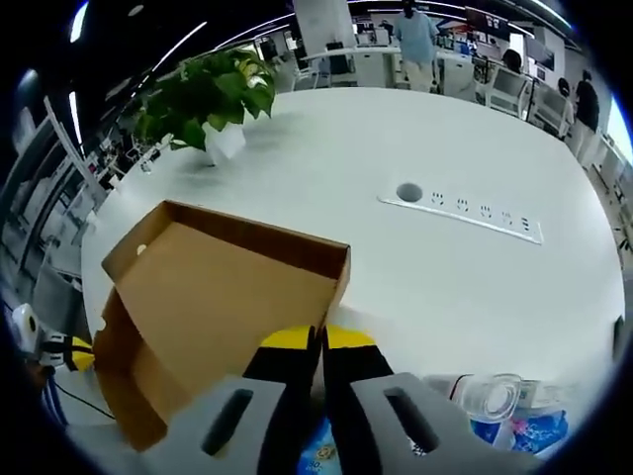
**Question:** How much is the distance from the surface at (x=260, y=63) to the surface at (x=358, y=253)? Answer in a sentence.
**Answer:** Between the surface at (x=260, y=63) and the surface at (x=358, y=253), the distance is 47 cm.

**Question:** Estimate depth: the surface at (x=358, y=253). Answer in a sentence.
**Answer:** The z-distance from the camera to the surface at (x=358, y=253) is 25 cm.

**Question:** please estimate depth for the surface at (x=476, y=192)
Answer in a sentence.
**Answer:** The surface at (x=476, y=192) is at a depth of 26 cm.

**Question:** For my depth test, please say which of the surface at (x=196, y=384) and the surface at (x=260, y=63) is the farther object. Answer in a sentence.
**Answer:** For the surface at (x=196, y=384) versus the surface at (x=260, y=63), the deeper object is the surface at (x=260, y=63).

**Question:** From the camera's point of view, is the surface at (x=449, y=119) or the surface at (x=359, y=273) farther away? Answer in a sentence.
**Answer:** Between the surface at (x=359, y=273) and the surface at (x=449, y=119), the greater distance from the camera belongs to the surface at (x=449, y=119).

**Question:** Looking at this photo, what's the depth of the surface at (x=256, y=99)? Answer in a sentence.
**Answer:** The surface at (x=256, y=99) appears at a camera distance of 37 cm.

